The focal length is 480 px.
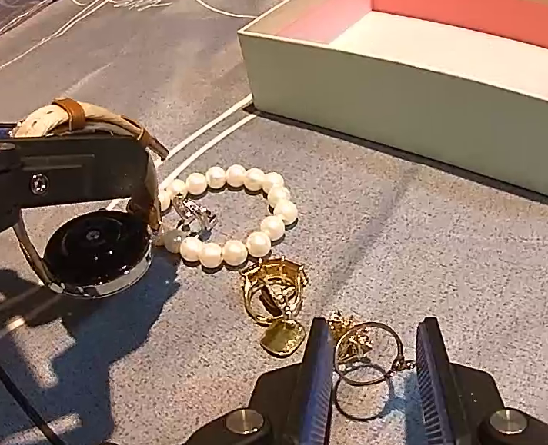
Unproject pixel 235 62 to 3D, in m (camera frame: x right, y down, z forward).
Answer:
(-0.028, -0.104, 0.298)

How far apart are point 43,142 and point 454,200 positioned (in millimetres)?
157

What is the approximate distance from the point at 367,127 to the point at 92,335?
15.3 centimetres

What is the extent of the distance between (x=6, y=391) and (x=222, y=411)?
0.085 meters

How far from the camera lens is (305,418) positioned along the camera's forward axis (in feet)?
0.271

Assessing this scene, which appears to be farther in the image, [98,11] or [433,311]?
[98,11]

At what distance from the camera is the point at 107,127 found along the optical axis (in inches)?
5.49

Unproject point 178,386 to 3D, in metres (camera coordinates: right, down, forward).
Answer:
(-0.033, 0.054, 0.149)

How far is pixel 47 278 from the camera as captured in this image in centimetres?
14.5

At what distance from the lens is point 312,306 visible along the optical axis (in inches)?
6.42

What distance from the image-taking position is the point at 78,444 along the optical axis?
0.447 ft

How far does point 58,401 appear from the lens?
0.148 m

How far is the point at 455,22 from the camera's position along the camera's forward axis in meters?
0.295

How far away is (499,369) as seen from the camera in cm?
13.1

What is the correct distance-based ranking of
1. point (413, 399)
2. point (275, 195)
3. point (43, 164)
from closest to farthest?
point (43, 164) → point (413, 399) → point (275, 195)

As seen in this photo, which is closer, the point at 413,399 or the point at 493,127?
the point at 413,399

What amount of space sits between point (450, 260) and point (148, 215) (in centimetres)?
10.9

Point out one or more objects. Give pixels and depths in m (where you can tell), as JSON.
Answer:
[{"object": "open pink-lined box", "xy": [450, 114], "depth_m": 0.186}, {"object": "thin ring", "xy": [369, 367]}, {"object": "pearl bracelet", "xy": [235, 214]}]
